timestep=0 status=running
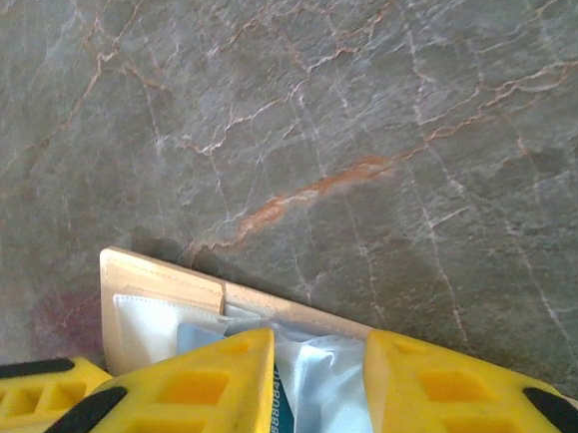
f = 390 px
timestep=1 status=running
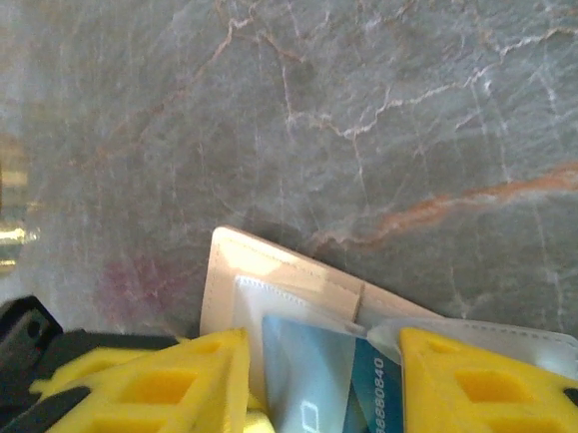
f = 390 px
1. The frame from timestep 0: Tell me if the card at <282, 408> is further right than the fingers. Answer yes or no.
No
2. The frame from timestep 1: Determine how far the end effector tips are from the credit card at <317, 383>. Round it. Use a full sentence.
From the end effector fingertips to the credit card at <317, 383> it is 2 centimeters.
